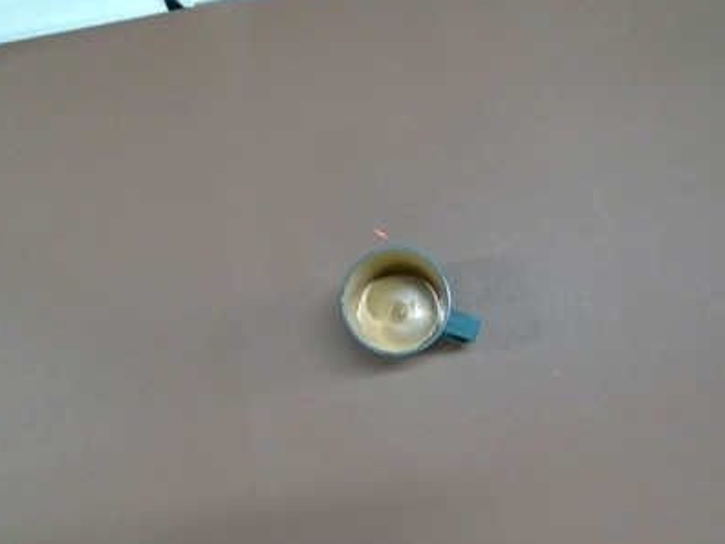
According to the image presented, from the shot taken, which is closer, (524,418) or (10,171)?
(524,418)

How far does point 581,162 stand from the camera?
621 mm

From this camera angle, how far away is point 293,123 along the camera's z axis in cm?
65.2

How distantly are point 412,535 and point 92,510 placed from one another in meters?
0.283

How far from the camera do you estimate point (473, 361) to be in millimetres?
604

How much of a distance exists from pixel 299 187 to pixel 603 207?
26.7 centimetres

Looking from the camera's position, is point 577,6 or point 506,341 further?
point 577,6

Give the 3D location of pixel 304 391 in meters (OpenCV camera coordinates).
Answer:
(-0.050, 0.104, 0.615)

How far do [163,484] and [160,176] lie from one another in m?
0.275

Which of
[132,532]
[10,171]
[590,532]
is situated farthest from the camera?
[10,171]

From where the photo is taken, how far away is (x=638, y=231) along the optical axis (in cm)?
60.7

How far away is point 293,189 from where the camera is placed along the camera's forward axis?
2.110 feet

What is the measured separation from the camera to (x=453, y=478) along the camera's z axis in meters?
0.590

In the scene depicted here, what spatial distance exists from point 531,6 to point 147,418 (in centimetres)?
50.0

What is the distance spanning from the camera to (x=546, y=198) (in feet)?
2.032

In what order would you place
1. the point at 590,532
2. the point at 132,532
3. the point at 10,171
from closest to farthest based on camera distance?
the point at 590,532 → the point at 132,532 → the point at 10,171

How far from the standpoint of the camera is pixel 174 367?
0.629 meters

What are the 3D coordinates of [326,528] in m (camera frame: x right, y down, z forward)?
(-0.031, 0.221, 0.594)

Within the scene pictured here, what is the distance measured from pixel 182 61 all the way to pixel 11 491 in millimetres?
417

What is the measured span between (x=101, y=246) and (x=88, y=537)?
0.259 metres

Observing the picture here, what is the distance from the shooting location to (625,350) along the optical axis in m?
0.592

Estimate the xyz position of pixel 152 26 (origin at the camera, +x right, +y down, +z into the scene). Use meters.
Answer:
(-0.192, -0.224, 0.680)

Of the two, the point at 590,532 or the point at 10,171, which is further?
the point at 10,171
